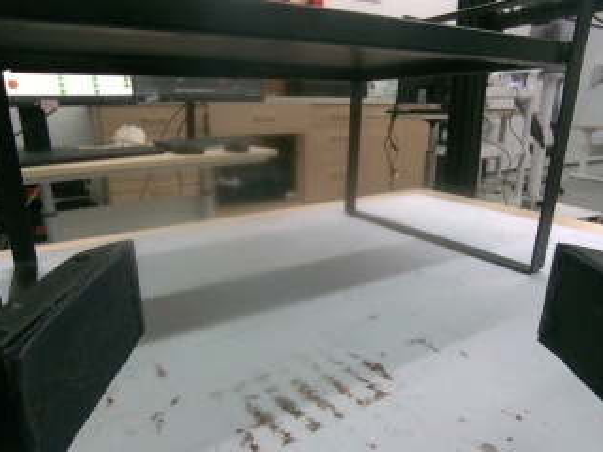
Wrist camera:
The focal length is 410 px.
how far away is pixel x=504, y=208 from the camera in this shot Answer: 18.7 in.
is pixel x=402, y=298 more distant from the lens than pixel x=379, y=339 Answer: Yes.
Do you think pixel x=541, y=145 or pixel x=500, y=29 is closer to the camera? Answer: Pixel x=500, y=29.
